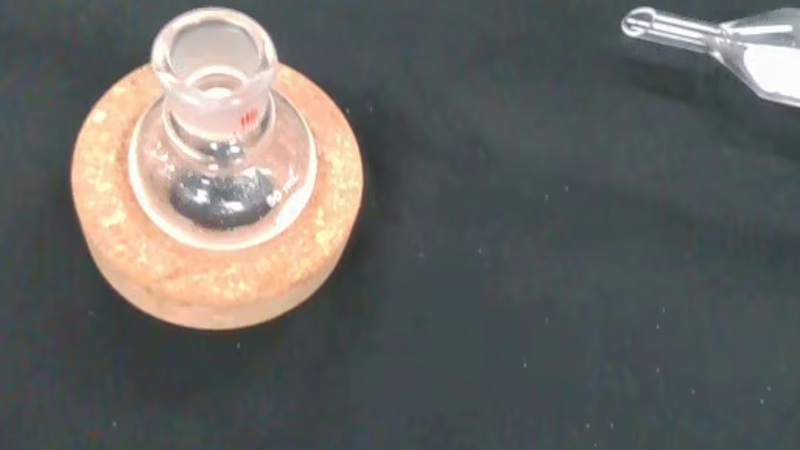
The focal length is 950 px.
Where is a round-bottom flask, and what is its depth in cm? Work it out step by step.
Position in the image: (221, 150)
Endpoints: (130, 167), (286, 101)
Size in the image = sqrt((286 - 130)^2 + (167 - 101)^2) = 169 px
True size: about 4.5 cm
Depth = focal length * true size / size in the image = 950 * 4.5 / 169 = 25.3 cm
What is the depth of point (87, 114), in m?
0.294
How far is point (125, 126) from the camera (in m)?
0.267
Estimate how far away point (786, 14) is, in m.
0.367
